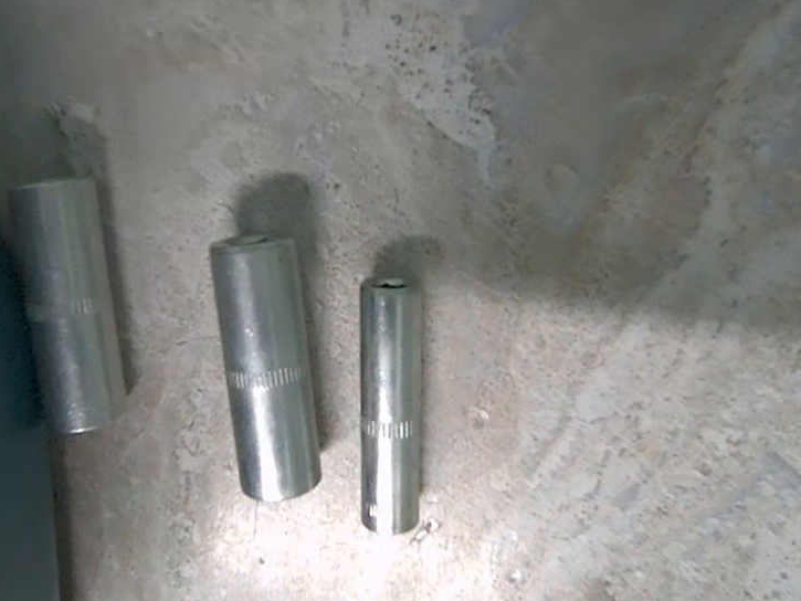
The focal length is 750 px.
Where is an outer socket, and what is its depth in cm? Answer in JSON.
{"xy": [260, 299], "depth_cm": 13.5}
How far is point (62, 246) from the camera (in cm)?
14.1
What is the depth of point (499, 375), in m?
0.145
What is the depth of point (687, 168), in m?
0.132
